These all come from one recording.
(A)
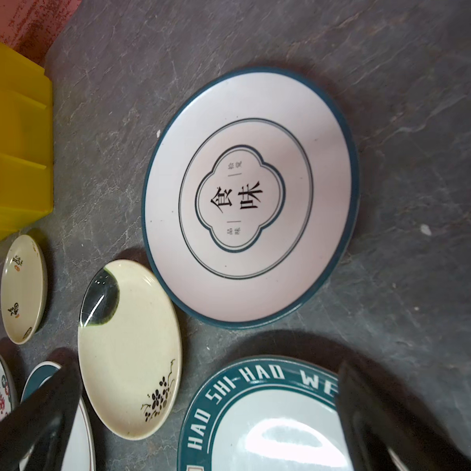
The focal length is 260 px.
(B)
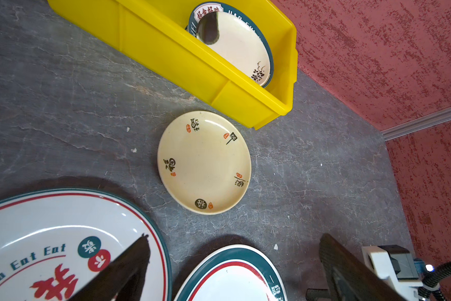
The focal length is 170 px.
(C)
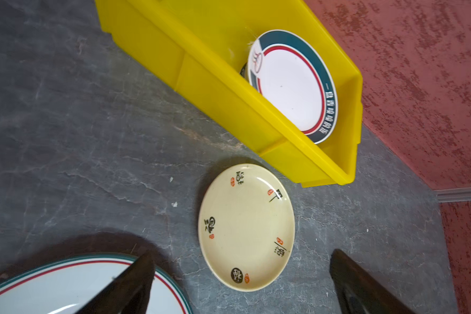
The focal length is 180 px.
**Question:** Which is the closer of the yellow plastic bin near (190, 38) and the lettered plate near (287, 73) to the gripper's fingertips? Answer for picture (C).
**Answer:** The yellow plastic bin.

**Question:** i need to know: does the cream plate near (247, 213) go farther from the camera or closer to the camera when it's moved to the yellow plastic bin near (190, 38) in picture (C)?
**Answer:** Closer.

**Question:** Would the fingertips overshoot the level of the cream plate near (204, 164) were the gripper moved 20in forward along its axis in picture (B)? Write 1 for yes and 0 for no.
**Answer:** 1

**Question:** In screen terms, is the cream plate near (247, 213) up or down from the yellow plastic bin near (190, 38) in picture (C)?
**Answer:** Down.

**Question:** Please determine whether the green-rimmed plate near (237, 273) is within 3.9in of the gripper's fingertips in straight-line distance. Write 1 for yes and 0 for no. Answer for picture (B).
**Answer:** 0

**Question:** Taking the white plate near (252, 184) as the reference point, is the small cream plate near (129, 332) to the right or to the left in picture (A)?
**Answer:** Left.

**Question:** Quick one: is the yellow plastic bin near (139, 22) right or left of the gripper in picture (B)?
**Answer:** Left.

